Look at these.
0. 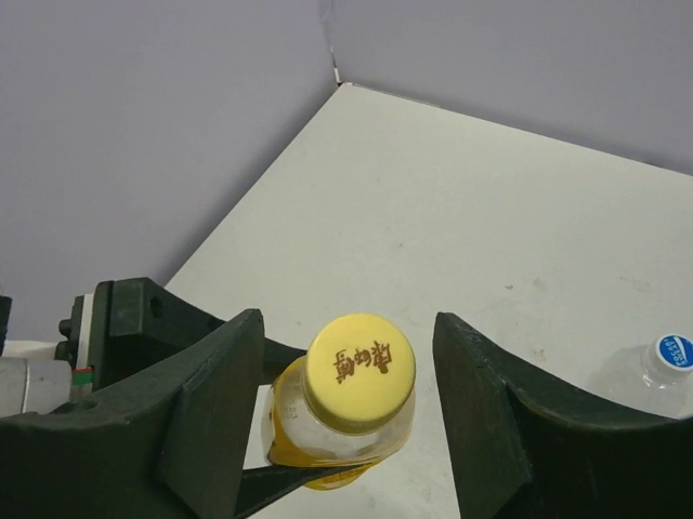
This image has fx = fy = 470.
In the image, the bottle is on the right.
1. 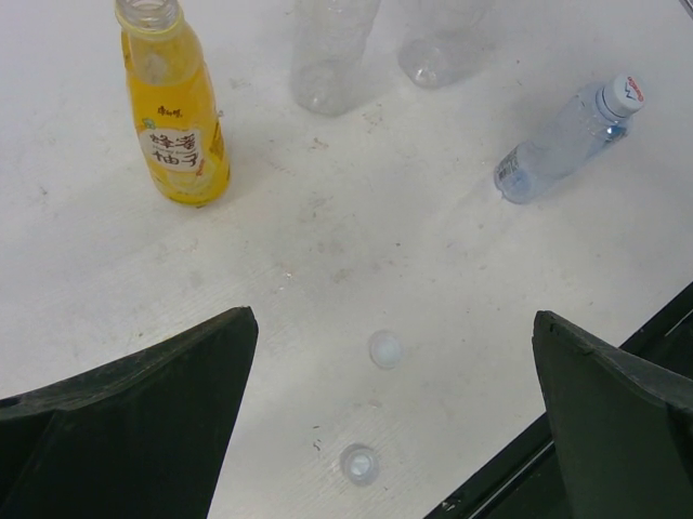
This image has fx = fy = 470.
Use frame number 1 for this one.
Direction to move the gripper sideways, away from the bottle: right.
